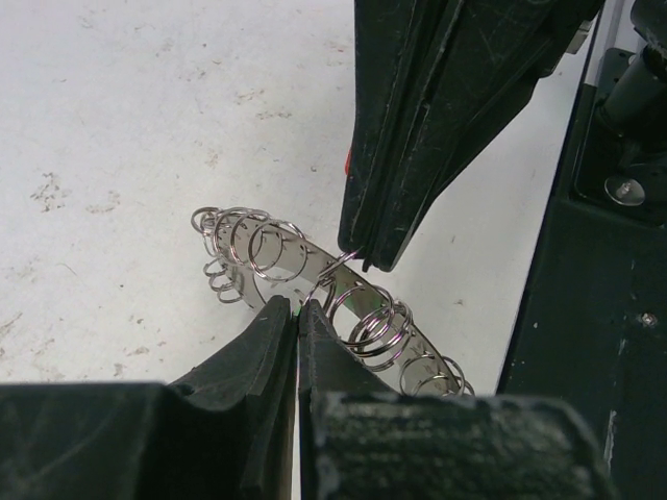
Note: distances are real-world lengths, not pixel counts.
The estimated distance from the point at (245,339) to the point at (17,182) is 33.2 centimetres.
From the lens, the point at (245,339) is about 10.3 centimetres away.
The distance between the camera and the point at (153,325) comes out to 28.7 centimetres.
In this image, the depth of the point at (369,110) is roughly 11.2 centimetres.
